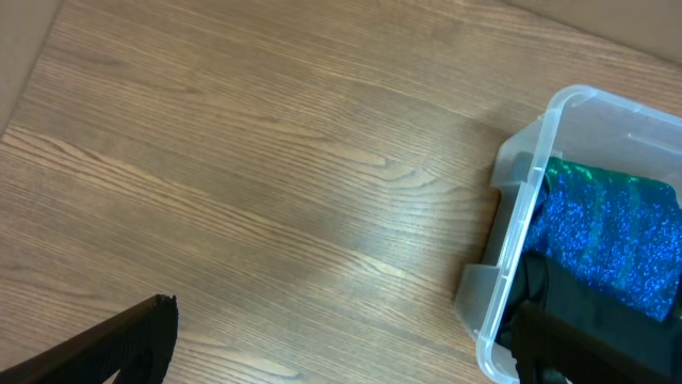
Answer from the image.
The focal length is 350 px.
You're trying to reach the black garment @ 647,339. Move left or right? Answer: The side of the gripper that the black garment @ 647,339 is on is the right.
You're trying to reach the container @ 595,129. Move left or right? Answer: The side of the gripper that the container @ 595,129 is on is the right.
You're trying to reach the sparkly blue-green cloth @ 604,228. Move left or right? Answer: The side of the gripper that the sparkly blue-green cloth @ 604,228 is on is the right.
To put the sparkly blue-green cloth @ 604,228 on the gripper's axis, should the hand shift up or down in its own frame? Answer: In the end effector's frame, the vertical direction toward the sparkly blue-green cloth @ 604,228 is down.
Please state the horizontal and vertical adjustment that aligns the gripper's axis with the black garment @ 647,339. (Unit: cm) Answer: The alignment correction needed for the black garment @ 647,339 in the gripper frame is 31.2 cm to the right and 21.7 cm down.
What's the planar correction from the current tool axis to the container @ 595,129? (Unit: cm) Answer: In the gripper frame, pointing the fingers straight at the container @ 595,129 calls for a shift of 26.4 cm to the right and 2.6 cm down.
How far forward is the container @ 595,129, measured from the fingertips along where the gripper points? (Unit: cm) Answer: Projected onto the approach axis, the distance from the fingertips to the container @ 595,129 comes to 28.2 cm.
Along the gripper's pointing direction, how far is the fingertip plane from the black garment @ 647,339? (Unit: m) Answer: Along the gripper's pointing direction, the black garment @ 647,339 lies ahead of the fingertips by 0.180 m.
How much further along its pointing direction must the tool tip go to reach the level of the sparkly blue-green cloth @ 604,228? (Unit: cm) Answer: The forward distance from the fingertips along the gripper's pointing direction to the sparkly blue-green cloth @ 604,228 is 25.2 cm.
